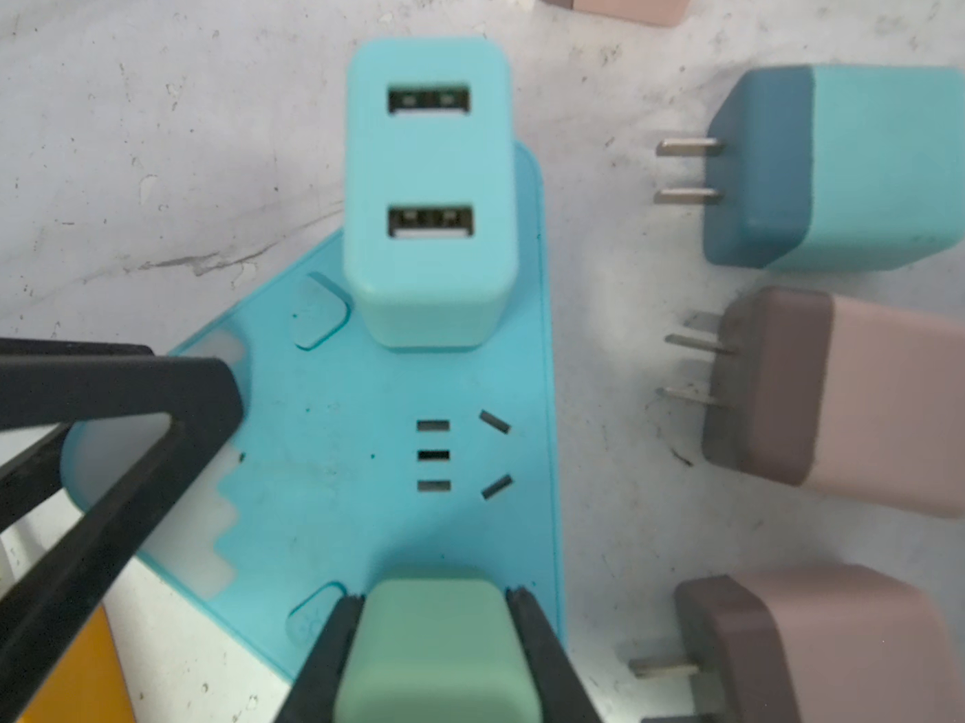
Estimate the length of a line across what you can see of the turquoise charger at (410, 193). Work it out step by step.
Physical size ≈ 2.5 cm
Opposite edges: (345, 194), (516, 192)
Apparent size = √((516 - 345)² + (194 - 192)²) = 171 px
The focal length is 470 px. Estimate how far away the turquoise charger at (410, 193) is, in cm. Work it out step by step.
Distance = focal length × physical size / apparent size = 470 × 2.5 / 171 = 6.9 cm
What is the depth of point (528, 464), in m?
0.104
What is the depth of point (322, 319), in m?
0.109
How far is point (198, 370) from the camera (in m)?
0.097
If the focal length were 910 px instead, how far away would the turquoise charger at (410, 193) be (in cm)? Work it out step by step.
Distance = focal length × physical size / apparent size = 910 × 2.5 / 171 = 13.3 cm
